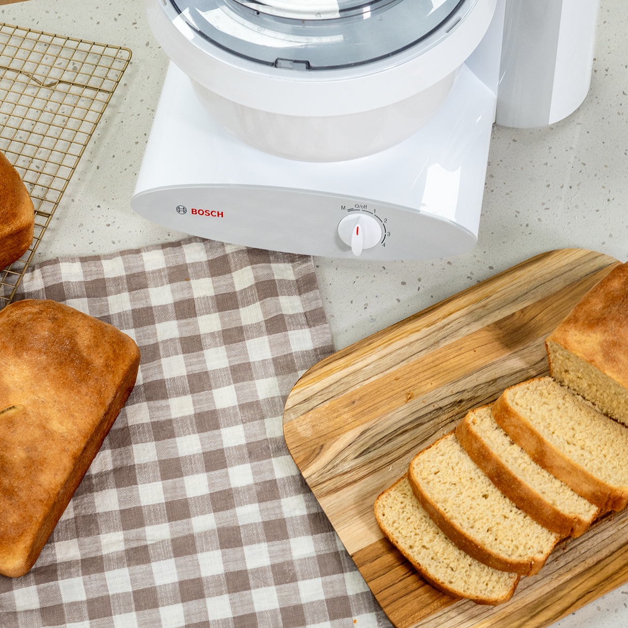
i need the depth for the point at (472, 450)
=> Approx. 791 mm.
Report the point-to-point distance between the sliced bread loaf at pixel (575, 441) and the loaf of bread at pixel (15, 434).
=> Approx. 419 mm.
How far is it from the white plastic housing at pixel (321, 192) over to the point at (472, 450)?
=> Approx. 226 mm.
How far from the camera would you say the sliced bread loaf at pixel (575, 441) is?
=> Approx. 789 mm.
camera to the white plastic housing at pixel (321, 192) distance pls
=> Approx. 762 mm.
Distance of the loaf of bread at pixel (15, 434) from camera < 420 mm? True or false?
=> False.
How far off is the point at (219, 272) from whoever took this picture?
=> Approx. 888 mm.
